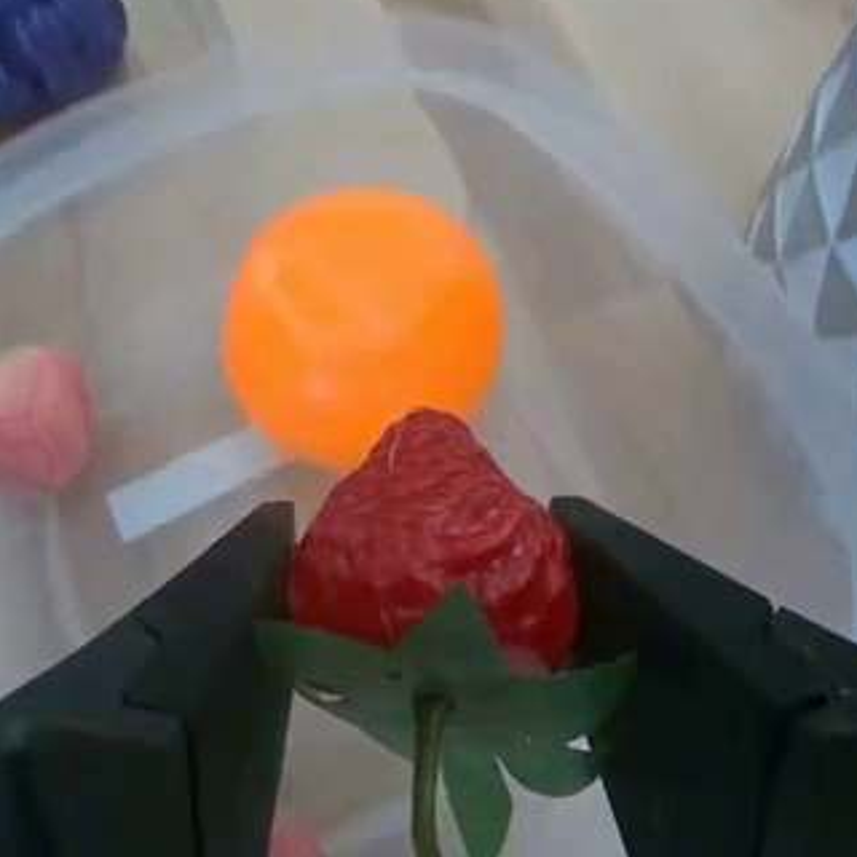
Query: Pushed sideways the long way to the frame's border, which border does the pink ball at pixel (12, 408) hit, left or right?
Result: right
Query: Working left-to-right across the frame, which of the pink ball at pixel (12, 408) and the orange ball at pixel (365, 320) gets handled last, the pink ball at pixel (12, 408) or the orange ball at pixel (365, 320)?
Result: the orange ball
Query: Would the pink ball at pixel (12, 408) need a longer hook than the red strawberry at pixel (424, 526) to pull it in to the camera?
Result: yes
